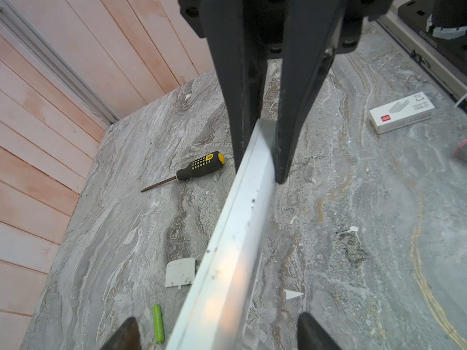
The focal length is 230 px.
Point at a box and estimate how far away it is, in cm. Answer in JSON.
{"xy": [410, 110], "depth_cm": 27.6}
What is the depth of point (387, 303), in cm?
20.9
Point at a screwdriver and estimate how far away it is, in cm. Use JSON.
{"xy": [207, 163], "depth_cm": 38.5}
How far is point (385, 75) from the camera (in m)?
0.34
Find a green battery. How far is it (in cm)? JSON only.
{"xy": [156, 308], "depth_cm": 30.9}
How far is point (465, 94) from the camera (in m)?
0.27
